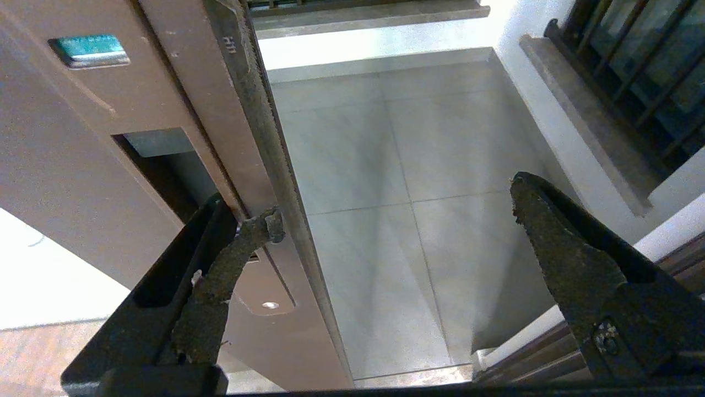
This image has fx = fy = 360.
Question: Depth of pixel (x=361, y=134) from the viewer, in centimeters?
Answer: 145.7 centimeters

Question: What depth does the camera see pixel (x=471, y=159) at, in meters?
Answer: 1.382 meters

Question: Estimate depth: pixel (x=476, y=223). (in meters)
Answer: 1.265 meters

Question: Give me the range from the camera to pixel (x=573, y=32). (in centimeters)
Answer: 126.0 centimeters

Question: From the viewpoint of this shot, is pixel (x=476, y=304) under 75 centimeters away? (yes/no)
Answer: No

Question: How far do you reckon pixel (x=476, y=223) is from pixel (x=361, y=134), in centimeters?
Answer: 57.3 centimeters

